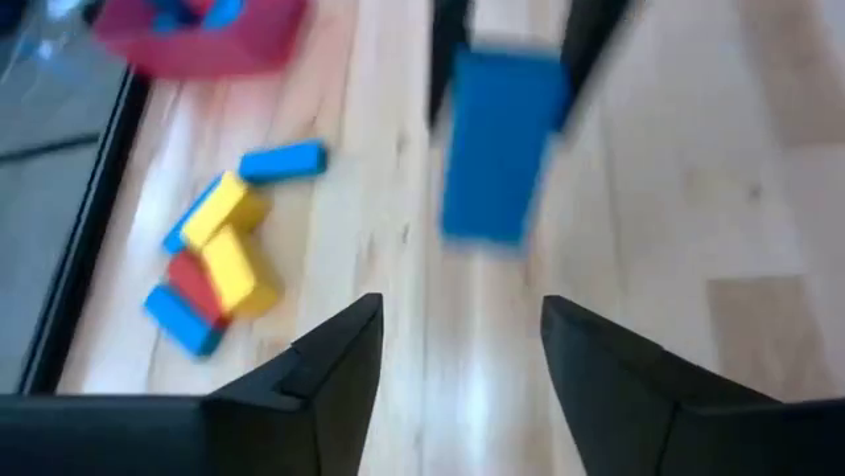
Prompt: To aim at the blue block, must I shift up or down in what my camera sees?
Response: Direction: up.

Prompt: how much do we shift the wrist sideways to center the fingers on the blue block
Response: My estimate is 0.4 inches right.

